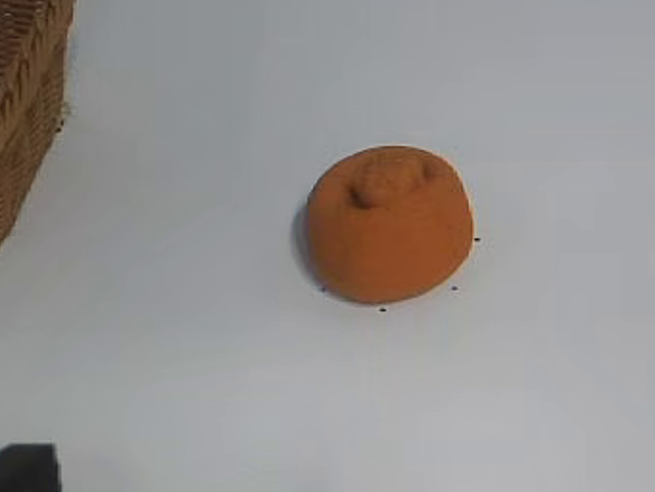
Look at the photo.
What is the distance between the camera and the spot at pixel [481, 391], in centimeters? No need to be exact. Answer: 43
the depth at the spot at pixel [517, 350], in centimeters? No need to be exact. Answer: 45
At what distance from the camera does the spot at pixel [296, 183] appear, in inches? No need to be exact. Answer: 21
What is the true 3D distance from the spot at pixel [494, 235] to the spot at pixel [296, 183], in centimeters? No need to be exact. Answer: 11
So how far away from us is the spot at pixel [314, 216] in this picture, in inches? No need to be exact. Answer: 19
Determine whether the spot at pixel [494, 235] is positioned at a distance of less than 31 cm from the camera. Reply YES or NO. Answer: NO
